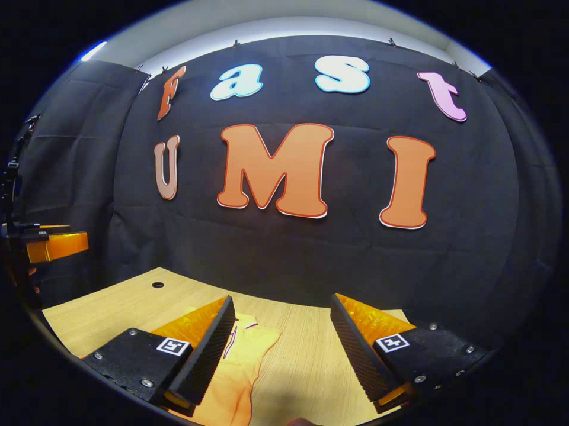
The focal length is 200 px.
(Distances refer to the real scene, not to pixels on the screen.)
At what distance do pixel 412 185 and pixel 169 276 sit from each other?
3.271ft

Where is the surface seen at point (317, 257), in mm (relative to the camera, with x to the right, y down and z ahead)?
(102, 154, 566)

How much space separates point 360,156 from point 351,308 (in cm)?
47.9

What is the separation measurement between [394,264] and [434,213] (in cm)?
22.1

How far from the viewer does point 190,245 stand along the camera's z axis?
26.98 inches

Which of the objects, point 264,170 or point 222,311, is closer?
point 222,311

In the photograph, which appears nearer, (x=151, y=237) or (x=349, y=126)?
(x=349, y=126)

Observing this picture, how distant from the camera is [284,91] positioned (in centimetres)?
50.5

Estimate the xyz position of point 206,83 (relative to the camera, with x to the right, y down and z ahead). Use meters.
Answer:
(-0.320, -0.626, 0.572)

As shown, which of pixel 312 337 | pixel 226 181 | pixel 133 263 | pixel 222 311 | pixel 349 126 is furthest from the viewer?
pixel 133 263

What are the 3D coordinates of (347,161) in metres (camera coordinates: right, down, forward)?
(0.177, -0.165, 0.494)

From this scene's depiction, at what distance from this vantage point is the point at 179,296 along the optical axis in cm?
54.7

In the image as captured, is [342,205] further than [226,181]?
No

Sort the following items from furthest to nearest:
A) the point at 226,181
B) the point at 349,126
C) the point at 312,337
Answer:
the point at 226,181, the point at 349,126, the point at 312,337

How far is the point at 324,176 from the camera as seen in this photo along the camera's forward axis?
515 mm

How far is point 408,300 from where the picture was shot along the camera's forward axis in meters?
0.52

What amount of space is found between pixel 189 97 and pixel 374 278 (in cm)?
106.7

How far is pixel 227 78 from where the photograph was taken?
0.55 meters

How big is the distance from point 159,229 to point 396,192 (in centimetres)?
93.9

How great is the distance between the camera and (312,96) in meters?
0.49

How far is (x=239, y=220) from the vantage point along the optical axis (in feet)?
1.99

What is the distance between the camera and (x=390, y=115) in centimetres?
44.0

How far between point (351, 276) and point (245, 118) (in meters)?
0.68
